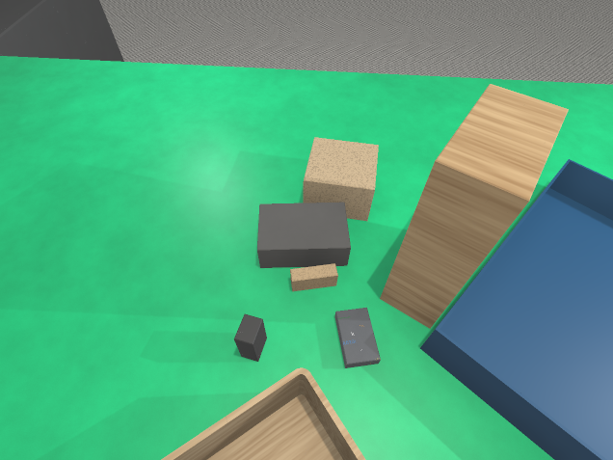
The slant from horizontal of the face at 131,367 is 0°.
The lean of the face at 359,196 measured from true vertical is 0°.
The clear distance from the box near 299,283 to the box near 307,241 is 12 millimetres.
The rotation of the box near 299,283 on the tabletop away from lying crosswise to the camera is 9°.
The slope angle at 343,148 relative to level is 0°.
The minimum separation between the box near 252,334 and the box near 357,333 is 83 millimetres.
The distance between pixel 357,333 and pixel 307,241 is 123 millimetres.
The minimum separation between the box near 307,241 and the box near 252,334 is 88 millimetres.
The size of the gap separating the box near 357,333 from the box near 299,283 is 40 millimetres.
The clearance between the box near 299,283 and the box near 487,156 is 56 millimetres.
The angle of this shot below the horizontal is 53°.
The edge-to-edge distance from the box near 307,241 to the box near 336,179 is 7 millimetres.
